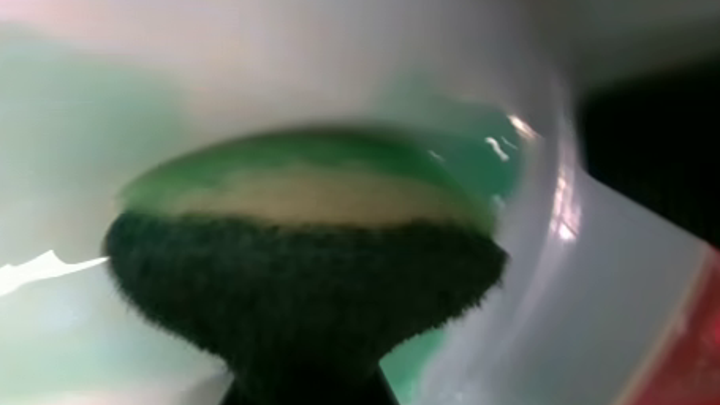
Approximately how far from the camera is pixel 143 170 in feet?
0.222

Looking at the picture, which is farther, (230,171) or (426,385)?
(426,385)

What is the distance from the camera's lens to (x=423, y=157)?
0.263 feet

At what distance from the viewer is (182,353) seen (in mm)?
87

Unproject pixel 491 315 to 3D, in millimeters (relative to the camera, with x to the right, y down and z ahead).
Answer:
(26, 22, 107)

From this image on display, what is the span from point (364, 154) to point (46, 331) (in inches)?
2.25

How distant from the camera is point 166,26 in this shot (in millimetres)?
58

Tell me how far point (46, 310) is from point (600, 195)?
95 millimetres

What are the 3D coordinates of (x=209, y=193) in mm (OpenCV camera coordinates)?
(-20, -1, 67)

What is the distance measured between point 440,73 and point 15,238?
0.210ft

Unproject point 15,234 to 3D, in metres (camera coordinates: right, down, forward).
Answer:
(-0.048, 0.005, 0.067)

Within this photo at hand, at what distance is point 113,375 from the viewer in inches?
3.40

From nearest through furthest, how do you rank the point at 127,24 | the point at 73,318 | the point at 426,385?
1. the point at 127,24
2. the point at 73,318
3. the point at 426,385

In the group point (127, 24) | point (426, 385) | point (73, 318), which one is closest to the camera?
point (127, 24)

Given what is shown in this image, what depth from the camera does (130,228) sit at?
6.8 centimetres

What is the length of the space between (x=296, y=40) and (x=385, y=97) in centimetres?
1.6

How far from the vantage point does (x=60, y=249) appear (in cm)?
7.0

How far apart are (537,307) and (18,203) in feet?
0.310

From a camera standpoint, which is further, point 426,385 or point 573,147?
point 426,385

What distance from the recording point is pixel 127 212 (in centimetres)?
6.9

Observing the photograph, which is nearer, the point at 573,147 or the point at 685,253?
the point at 573,147

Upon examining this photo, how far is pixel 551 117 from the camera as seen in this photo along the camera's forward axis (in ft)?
0.272
